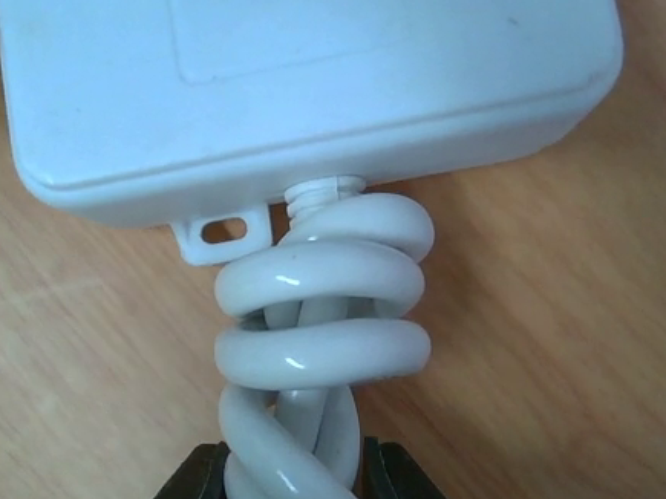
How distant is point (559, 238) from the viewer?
0.334 ft

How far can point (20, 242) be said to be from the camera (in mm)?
105

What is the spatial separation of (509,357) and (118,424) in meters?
0.067

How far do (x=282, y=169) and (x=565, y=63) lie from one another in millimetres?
36

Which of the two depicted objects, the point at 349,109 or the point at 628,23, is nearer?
the point at 349,109

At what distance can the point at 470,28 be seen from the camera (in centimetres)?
7.4

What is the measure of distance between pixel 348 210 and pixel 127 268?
45mm

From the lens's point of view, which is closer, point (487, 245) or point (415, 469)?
point (415, 469)

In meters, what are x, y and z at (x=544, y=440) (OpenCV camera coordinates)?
(0.034, 0.031, 0.099)

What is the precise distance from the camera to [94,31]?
0.244 ft

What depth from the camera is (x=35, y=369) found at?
103 mm

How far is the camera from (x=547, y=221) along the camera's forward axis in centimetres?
10.2

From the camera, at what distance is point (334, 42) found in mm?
74

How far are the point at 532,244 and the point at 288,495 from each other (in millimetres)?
57

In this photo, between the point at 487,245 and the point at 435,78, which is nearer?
the point at 435,78

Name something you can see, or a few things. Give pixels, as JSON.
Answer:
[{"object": "curly white cord", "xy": [322, 358]}]

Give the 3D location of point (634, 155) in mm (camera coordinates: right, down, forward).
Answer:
(50, -16, 102)

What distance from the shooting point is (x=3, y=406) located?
0.103 meters
